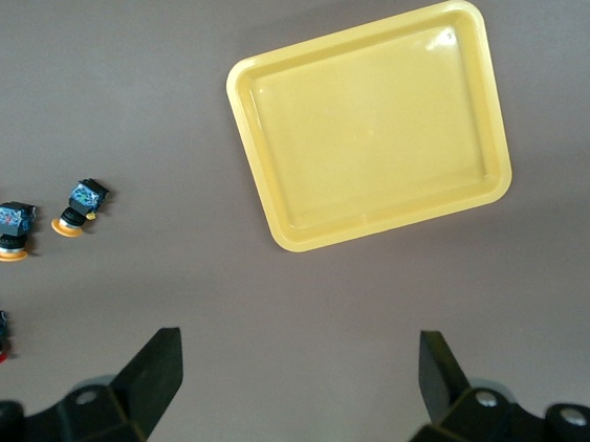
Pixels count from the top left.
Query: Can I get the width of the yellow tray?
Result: 13.1 inches
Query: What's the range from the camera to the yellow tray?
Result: 21.7 inches
